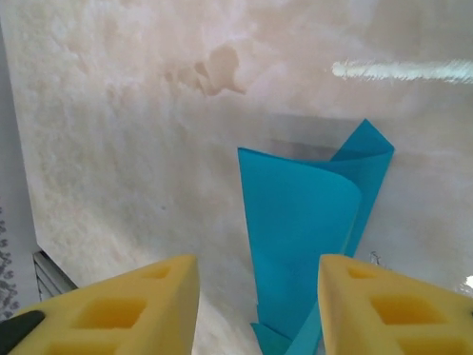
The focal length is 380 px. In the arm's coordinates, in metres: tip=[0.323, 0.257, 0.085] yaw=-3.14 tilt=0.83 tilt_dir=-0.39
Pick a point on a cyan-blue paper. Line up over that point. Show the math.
Cyan-blue paper: at (327, 221)
Spot straight below the gripper: (399, 196)
Offset right in the picture ≈ -0.027 m
Offset up in the picture ≈ -0.015 m
Picture right, in the arm's axes = (cos(yaw), sin(yaw)) = (cos(-3.14), sin(-3.14)) = (-1.000, -0.002)
Picture up, in the arm's axes = (-sin(yaw), cos(yaw)) = (0.002, -1.000)
Move = offset right × picture right + offset up × picture up = -0.027 × (-1.000, -0.002) + (-0.015) × (0.002, -1.000) = (0.027, 0.015) m
Target = tip + move = (0.323, 0.257) + (0.027, 0.015) = (0.350, 0.272) m
Length of the move = √(0.027² + 0.015²) = 0.031 m
Lined up before moving (within 0.02 m)? 0.031 ≥ 0.02, so no
